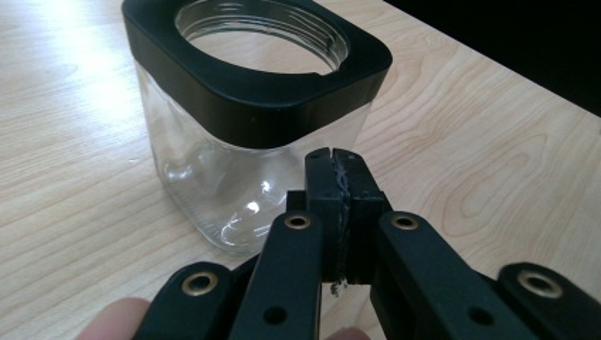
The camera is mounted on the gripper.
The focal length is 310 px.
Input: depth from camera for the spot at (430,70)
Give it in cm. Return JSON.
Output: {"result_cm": 30.5}
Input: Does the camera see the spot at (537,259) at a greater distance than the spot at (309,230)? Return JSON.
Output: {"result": true}
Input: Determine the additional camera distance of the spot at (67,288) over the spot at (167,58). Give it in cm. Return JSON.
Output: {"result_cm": 2.5}
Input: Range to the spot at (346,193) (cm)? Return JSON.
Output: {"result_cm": 8.3}
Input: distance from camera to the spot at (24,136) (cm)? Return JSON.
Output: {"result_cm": 15.2}
